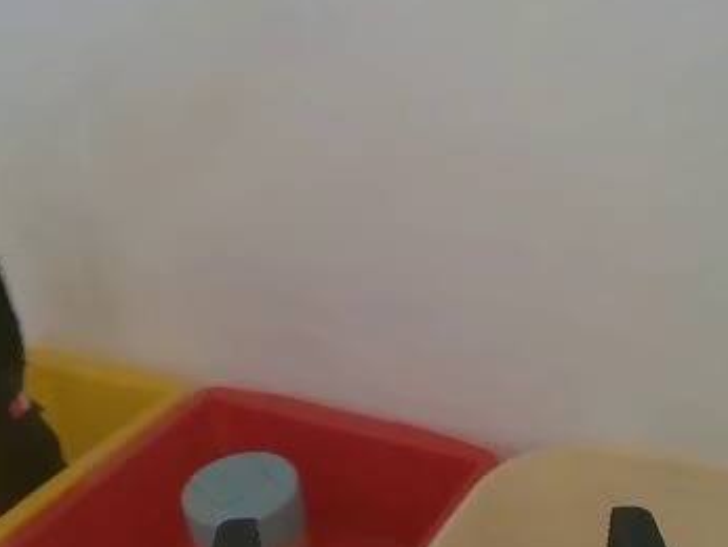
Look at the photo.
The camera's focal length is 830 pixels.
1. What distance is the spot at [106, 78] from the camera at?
Looks like 43.6 centimetres.
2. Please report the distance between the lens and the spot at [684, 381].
Somewhere near 34.3 centimetres.
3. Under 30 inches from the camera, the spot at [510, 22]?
yes
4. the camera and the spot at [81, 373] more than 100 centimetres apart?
no
